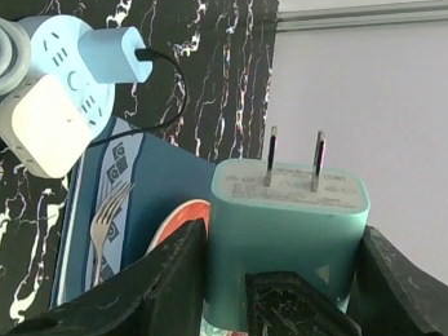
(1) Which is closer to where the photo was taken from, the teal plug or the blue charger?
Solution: the teal plug
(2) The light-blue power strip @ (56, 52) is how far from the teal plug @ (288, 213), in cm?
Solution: approximately 31.9 centimetres
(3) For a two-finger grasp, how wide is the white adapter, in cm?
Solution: approximately 6.5 centimetres
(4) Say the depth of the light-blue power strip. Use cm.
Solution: approximately 37.3 centimetres
